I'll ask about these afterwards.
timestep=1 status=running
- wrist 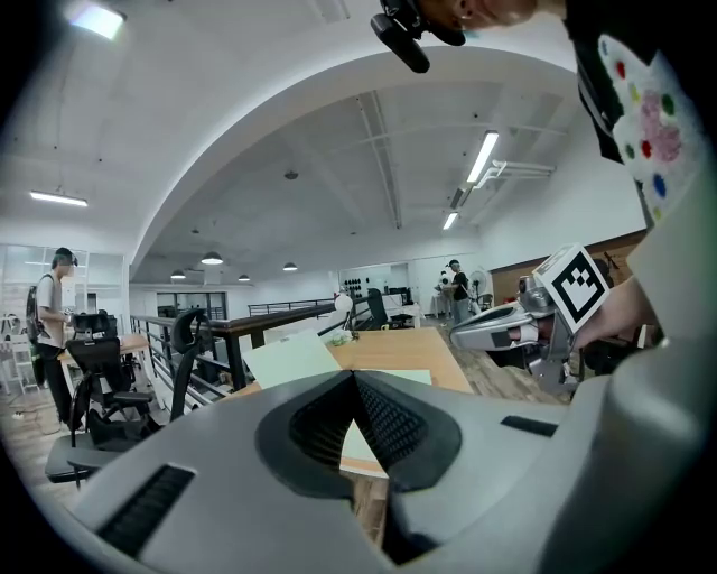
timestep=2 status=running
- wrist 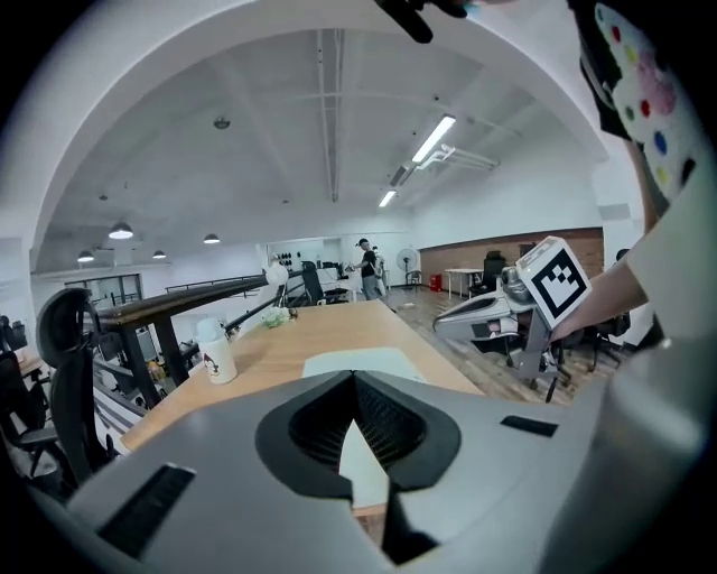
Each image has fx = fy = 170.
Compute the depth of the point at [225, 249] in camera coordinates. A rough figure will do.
4.6 m.

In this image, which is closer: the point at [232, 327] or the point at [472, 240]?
The point at [232, 327].

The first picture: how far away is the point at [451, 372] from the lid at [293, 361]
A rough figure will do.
0.6 m.

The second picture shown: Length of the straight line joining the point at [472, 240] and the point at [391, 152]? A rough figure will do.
2.7 m.

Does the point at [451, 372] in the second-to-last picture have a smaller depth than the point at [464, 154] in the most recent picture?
Yes.

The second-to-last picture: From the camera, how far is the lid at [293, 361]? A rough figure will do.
0.5 m.

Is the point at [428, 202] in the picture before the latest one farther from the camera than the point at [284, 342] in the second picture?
Yes.

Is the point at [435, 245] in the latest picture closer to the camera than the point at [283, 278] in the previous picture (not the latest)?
Yes.

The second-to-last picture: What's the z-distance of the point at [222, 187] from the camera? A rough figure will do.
2.7 m.

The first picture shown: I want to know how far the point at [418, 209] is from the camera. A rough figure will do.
4.6 m.

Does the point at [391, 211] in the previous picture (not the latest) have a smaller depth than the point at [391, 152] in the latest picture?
No.

